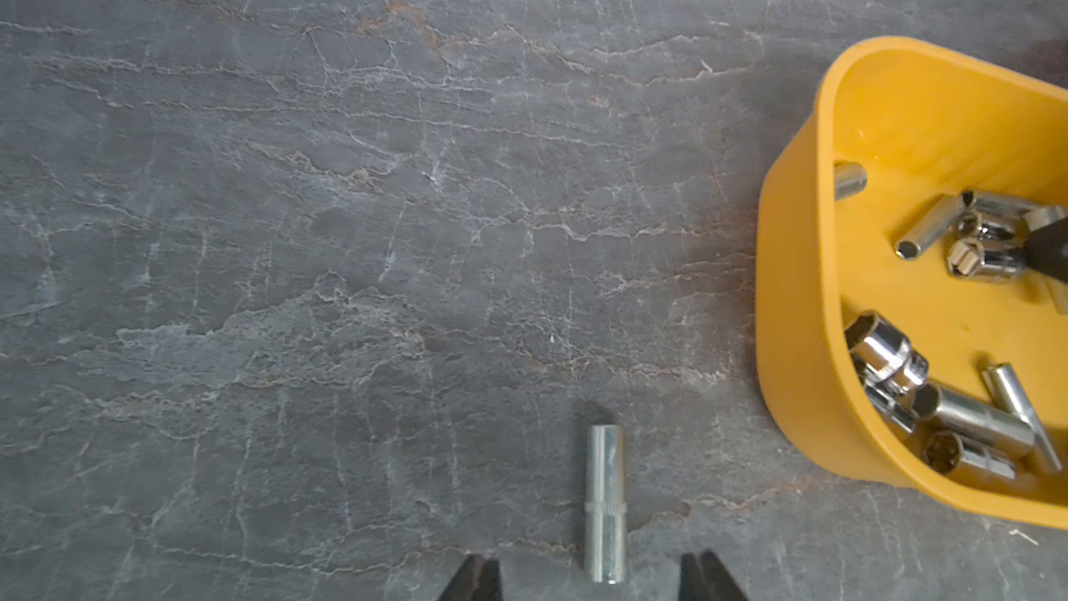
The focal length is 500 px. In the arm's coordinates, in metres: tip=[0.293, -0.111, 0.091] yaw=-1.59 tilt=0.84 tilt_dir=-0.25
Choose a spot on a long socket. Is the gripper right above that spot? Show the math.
Long socket: at (605, 511)
Going straight down, the gripper lands at: (529, 533)
Offset right in the picture ≈ 0.025 m
Offset up in the picture ≈ 0.007 m
Picture right, in the arm's axes = (cos(yaw), sin(yaw)) = (cos(-1.59), sin(-1.59)) = (-0.019, -1.000)
Picture up, in the arm's axes = (-sin(yaw), cos(yaw)) = (1.000, -0.019)
Move = offset right × picture right + offset up × picture up = 0.025 × (-0.019, -1.000) + 0.007 × (1.000, -0.019) = (0.007, -0.025) m
Target = tip + move = (0.293, -0.111) + (0.007, -0.025) = (0.300, -0.136) m
Distance to move = √(0.007² + (-0.025)²) = 0.026 m
Lined up (within 0.02 m)? 0.026 ≥ 0.02, so no
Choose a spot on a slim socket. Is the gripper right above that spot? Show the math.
Slim socket: at (931, 226)
Going straight down, the gripper lands at: (529, 533)
Offset right in the picture ≈ 0.190 m
Offset up in the picture ≈ 0.125 m
Picture right, in the arm's axes = (cos(yaw), sin(yaw)) = (cos(-1.59), sin(-1.59)) = (-0.019, -1.000)
Picture up, in the arm's axes = (-sin(yaw), cos(yaw)) = (1.000, -0.019)
Move = offset right × picture right + offset up × picture up = 0.190 × (-0.019, -1.000) + 0.125 × (1.000, -0.019) = (0.121, -0.192) m
Target = tip + move = (0.293, -0.111) + (0.121, -0.192) = (0.414, -0.303) m
Distance to move = √(0.121² + (-0.192)²) = 0.227 m
Lined up (within 0.02 m)? 0.227 ≥ 0.02, so no
